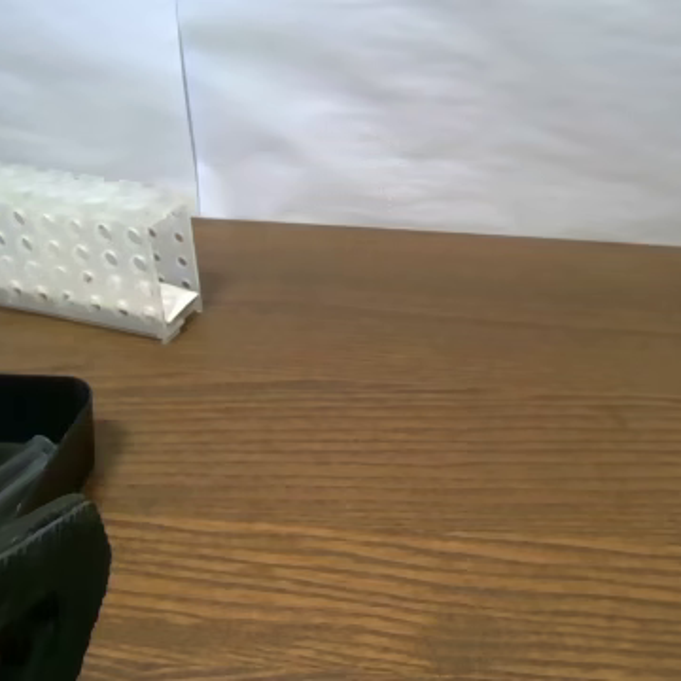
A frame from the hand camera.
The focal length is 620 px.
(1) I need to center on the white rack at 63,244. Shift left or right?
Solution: Left.
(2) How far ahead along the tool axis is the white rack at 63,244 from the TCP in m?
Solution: 0.348 metres.
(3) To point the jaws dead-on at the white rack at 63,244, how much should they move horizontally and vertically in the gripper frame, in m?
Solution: 0.252 metres to the left; 0.072 metres down.
